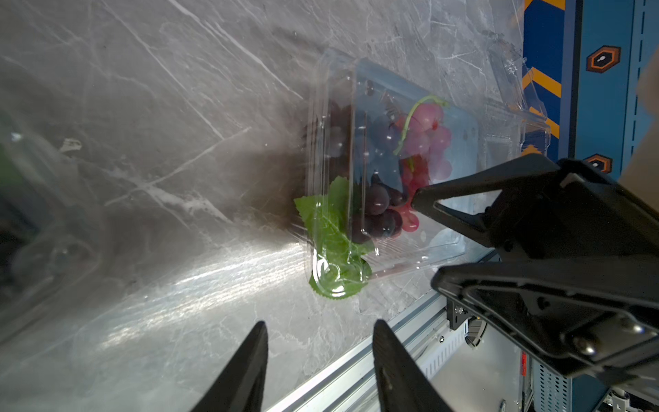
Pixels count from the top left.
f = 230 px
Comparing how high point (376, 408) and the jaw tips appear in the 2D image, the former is lower.
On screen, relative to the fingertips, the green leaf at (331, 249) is higher.
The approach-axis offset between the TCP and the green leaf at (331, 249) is 4.5 centimetres.
